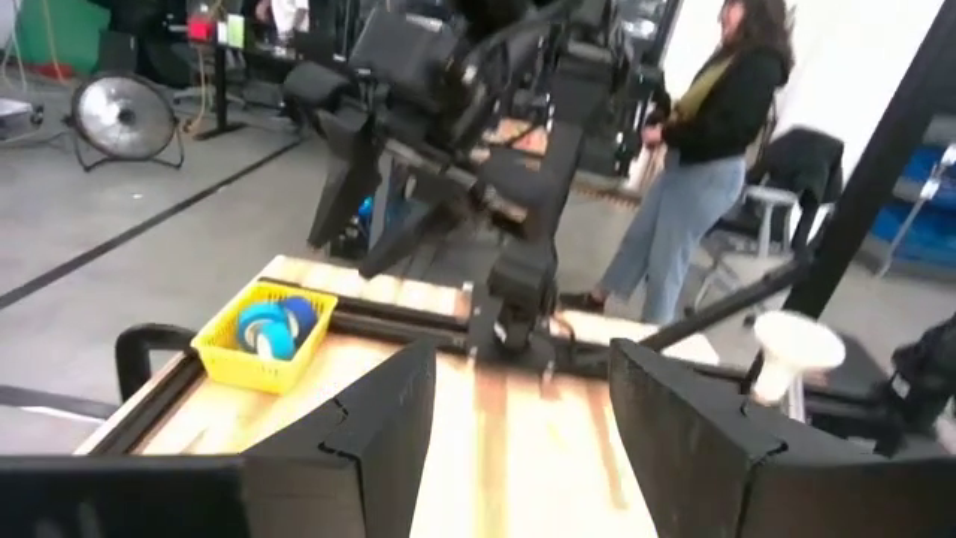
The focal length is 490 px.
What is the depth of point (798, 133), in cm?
271.5
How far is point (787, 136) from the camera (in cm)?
275.7
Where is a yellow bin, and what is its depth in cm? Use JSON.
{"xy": [241, 368], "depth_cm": 52.4}
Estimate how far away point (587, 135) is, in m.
0.59
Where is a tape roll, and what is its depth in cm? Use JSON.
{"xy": [263, 313], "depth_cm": 57.5}
